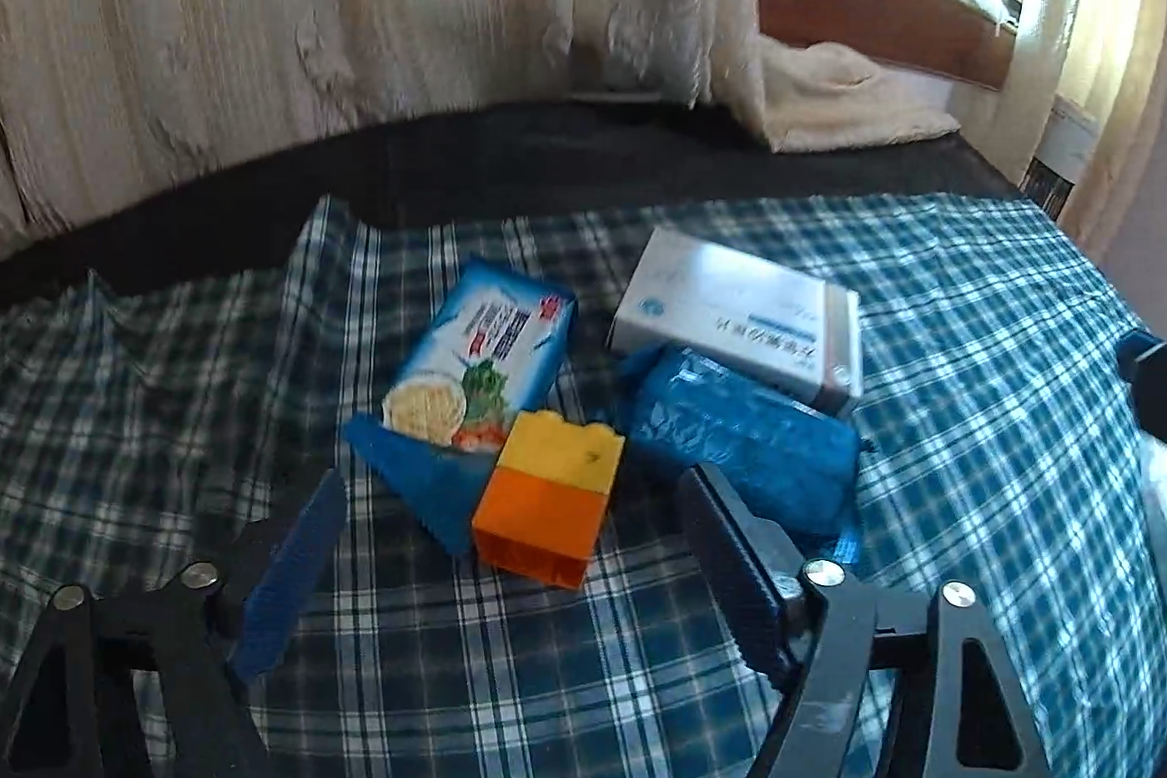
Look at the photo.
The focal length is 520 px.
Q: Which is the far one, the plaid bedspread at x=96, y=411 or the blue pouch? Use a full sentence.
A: Measured from the camera, the farther of the plaid bedspread and the blue pouch is the plaid bedspread.
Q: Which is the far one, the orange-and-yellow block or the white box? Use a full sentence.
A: Measured from the camera, the farther of the orange-and-yellow block and the white box is the white box.
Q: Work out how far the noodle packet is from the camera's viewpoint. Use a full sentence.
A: The image puts the noodle packet at a depth of 176mm.
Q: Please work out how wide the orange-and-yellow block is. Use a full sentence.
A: The width across the orange-and-yellow block works out to 33mm.
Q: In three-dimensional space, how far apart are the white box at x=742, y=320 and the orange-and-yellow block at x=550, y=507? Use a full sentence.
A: The vector from the white box to the orange-and-yellow block has a length of 110mm.
